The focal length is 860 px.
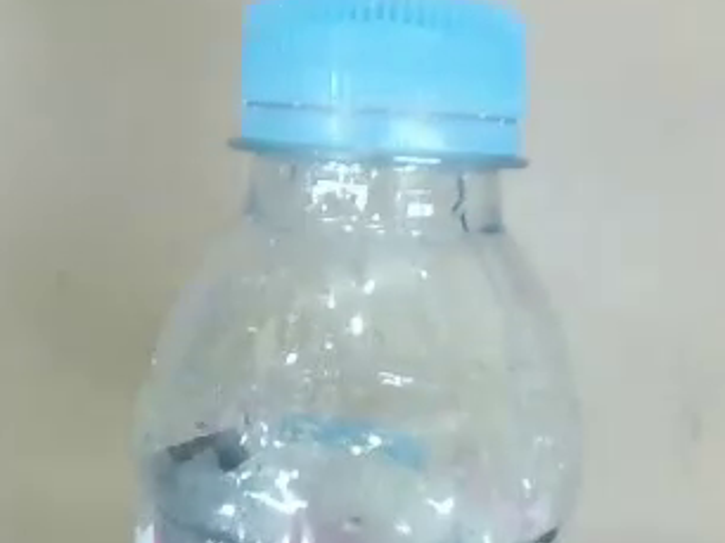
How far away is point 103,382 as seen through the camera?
21.8cm

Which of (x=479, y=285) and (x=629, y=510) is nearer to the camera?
(x=479, y=285)

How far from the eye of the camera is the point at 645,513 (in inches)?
10.24

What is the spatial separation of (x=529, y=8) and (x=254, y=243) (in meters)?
0.149

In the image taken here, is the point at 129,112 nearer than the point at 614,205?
Yes

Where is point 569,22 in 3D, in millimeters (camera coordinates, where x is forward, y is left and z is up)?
(222, -57, 67)

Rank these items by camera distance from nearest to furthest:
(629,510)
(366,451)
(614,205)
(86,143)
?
(366,451), (86,143), (614,205), (629,510)

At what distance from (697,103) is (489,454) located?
178mm

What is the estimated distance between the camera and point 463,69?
9.2 cm

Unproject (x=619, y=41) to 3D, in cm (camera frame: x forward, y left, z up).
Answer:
(22.6, -7.2, 6.4)

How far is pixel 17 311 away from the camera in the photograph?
0.210 m

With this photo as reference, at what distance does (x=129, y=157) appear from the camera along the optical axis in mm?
208

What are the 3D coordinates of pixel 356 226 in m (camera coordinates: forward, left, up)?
(0.096, 0.001, 0.005)

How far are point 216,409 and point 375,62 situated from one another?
0.042 metres

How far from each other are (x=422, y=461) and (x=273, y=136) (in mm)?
39

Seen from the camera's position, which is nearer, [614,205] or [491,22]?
[491,22]

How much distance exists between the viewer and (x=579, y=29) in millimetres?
223

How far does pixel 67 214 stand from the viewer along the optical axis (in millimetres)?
208

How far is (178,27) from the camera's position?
0.668 feet

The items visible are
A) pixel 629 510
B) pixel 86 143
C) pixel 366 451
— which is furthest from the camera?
pixel 629 510

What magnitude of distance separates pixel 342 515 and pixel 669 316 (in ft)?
0.606

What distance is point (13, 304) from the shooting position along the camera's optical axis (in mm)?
210

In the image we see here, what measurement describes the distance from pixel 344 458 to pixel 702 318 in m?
0.192
